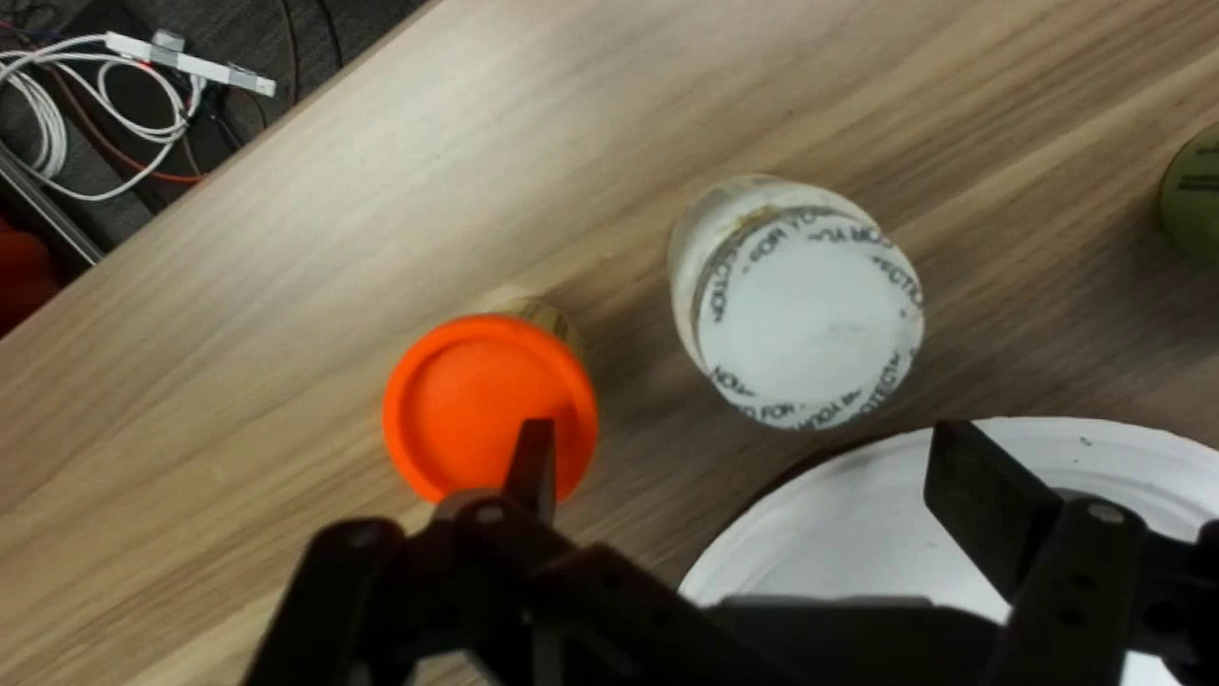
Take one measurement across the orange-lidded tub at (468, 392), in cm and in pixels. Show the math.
Physical size ≈ 5.0 cm
Edge pixels: (383, 411), (597, 404)
Size in pixels = √((597 - 383)² + (411 - 404)²) = 214 px
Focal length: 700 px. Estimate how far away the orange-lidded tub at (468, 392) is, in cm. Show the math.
Distance from the camera = focal length · physical size / size in pixels = 700 · 5.0 / 214 = 16.4 cm
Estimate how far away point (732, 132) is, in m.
0.195
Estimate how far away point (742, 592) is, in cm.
21.8
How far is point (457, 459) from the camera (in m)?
0.170
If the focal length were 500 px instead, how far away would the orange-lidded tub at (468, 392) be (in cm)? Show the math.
Distance from the camera = focal length · physical size / size in pixels = 500 · 5.0 / 214 = 11.7 cm
